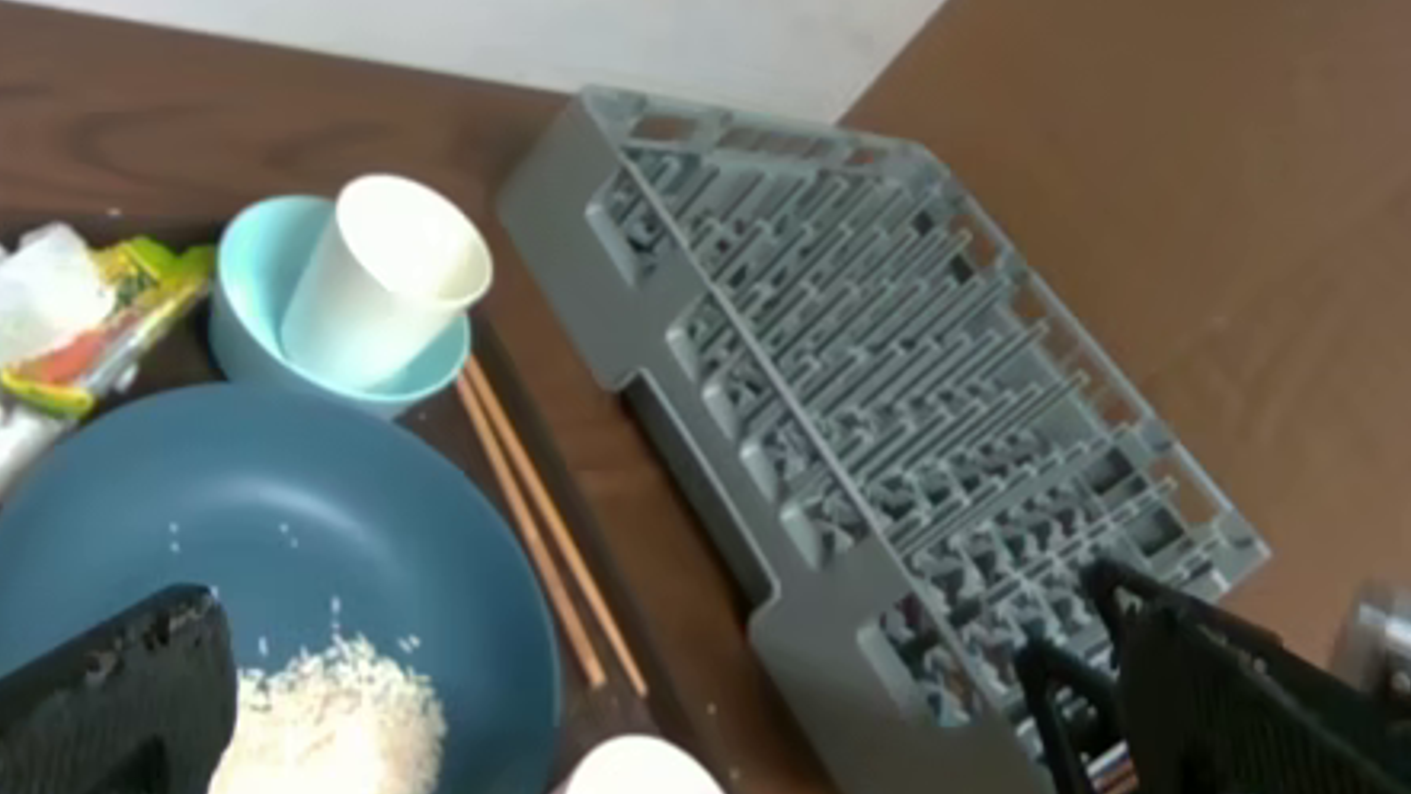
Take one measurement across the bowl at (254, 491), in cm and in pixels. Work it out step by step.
Real size ≈ 20.0 cm
Edges: (14, 498), (558, 698)
Apparent size = sqrt((558 - 14)^2 + (698 - 498)^2) = 580 px
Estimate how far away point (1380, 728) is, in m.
0.07
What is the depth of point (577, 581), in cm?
49.7
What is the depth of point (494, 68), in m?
0.78
